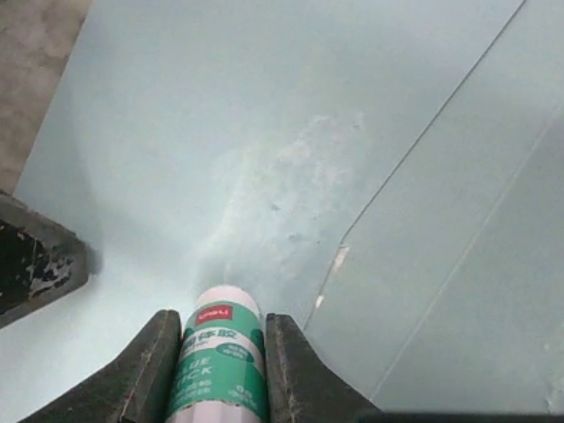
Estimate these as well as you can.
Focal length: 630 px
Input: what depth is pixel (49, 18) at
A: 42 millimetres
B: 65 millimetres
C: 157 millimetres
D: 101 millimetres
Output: C: 157 millimetres
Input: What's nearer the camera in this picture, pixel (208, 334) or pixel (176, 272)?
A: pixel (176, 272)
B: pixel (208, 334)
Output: B: pixel (208, 334)
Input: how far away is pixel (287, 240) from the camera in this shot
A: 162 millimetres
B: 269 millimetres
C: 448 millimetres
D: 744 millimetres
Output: A: 162 millimetres
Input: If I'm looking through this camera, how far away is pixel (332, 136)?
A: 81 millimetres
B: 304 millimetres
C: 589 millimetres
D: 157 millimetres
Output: D: 157 millimetres
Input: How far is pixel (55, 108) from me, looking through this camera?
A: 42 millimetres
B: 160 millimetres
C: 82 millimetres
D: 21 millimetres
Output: B: 160 millimetres
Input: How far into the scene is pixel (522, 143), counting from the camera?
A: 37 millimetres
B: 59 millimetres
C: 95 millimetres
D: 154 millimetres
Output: D: 154 millimetres
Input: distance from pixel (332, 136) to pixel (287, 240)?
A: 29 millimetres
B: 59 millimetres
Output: A: 29 millimetres
